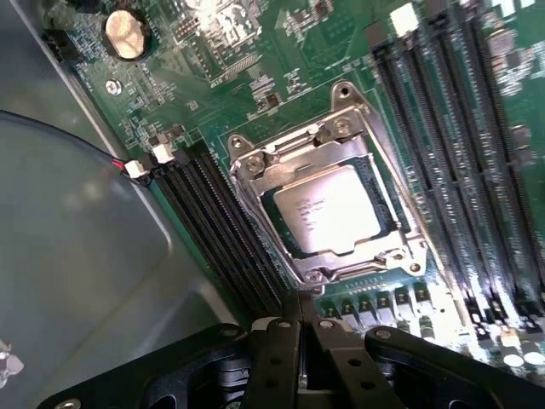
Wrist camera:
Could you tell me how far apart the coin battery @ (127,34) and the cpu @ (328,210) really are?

Straight line: 124 mm.

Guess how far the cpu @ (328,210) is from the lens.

Somewhere near 162 mm.

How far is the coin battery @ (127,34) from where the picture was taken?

Its depth is about 152 mm.

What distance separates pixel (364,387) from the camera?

Roughly 75 mm.

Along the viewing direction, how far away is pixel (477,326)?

I'd say 166 mm.

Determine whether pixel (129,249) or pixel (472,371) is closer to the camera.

Going with pixel (472,371).

